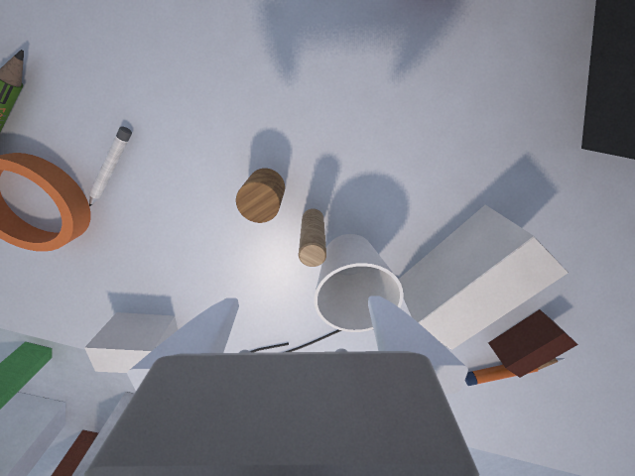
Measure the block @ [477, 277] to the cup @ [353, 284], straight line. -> 4.9 inches
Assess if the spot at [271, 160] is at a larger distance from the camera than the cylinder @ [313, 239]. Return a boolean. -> true
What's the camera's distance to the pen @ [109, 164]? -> 10.0 inches
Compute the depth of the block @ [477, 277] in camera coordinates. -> 9.6 inches
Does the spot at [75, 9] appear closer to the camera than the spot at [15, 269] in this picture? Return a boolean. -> true
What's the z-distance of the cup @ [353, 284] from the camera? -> 12.3 inches
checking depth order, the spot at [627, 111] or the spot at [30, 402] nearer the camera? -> the spot at [627, 111]
